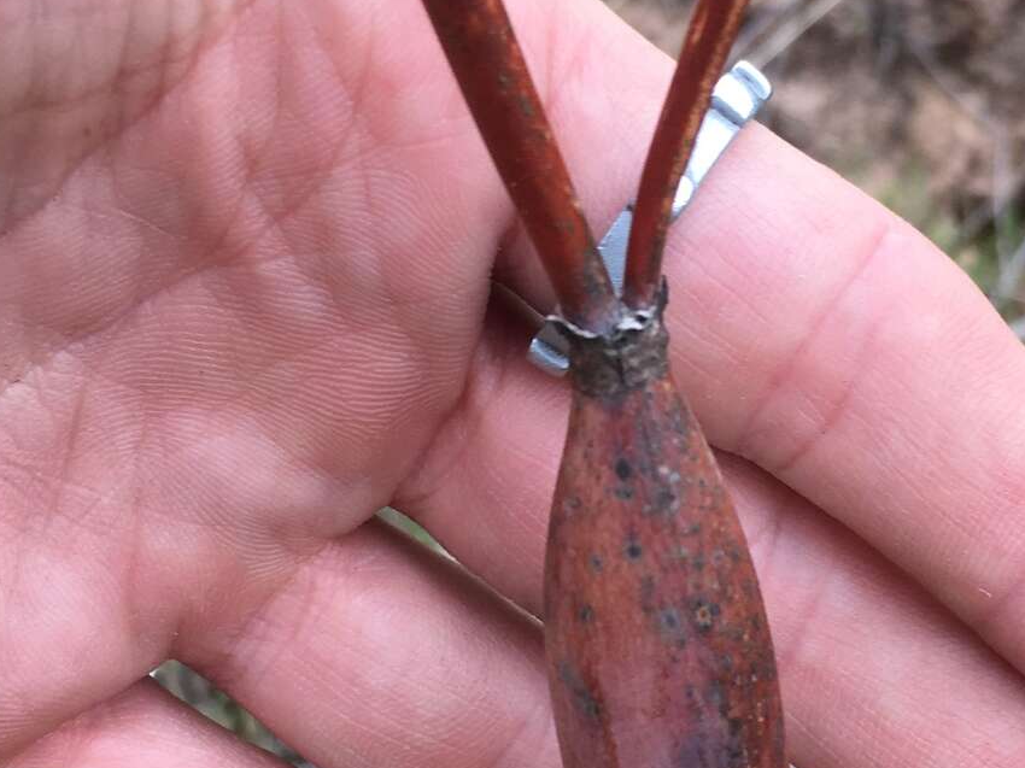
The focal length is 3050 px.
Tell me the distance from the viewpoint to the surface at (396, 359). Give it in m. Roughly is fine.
It's 0.25 meters away.

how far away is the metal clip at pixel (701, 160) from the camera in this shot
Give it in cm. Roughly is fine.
The metal clip at pixel (701, 160) sits about 25 centimeters away.

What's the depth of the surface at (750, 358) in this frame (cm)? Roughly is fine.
It's 25 centimeters away.

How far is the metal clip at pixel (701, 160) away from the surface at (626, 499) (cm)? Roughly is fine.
About 4 centimeters apart.

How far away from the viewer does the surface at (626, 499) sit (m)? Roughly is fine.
Roughly 0.21 meters from the viewpoint.

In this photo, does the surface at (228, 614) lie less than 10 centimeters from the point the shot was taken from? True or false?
False.

